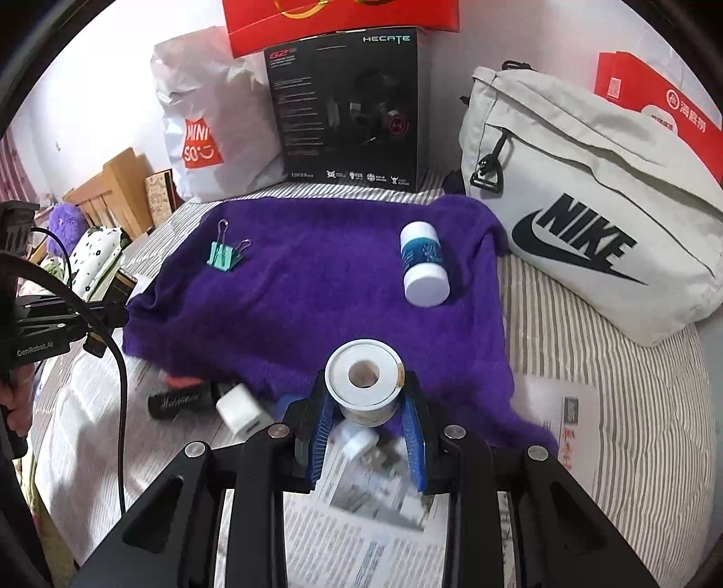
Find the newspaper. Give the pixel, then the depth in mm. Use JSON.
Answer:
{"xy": [371, 534], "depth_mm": 126}

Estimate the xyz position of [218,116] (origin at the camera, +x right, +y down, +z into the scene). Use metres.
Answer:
(-0.199, -0.256, 0.266)

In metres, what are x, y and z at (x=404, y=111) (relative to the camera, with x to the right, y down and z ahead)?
(0.045, -0.239, 0.276)

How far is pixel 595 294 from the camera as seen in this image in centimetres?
20.0

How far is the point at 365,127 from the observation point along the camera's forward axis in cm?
30.8

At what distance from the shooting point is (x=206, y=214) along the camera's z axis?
1.025ft

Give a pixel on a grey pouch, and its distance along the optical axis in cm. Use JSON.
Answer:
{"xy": [588, 226], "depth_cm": 17.8}

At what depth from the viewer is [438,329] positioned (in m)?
0.212

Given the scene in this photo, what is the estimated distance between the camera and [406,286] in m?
0.216

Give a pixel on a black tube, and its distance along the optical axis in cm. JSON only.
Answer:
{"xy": [179, 400], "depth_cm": 16.9}

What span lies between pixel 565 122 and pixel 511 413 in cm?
25.3

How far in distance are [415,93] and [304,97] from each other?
15.0 centimetres

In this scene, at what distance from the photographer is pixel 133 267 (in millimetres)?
324

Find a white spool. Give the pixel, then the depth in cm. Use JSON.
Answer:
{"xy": [364, 378], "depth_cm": 10.7}

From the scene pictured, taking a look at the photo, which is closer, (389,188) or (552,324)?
(552,324)

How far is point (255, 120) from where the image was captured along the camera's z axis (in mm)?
316

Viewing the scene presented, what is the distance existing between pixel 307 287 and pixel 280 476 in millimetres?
202

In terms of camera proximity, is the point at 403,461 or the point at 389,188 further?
the point at 389,188

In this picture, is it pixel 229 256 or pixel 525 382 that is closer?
pixel 525 382

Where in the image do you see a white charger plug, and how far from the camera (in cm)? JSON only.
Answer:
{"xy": [240, 410], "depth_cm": 15.9}

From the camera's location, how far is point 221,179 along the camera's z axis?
361mm

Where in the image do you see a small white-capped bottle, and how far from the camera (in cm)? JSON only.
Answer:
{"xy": [423, 263], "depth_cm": 21.2}

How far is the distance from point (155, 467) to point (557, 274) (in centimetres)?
40.0
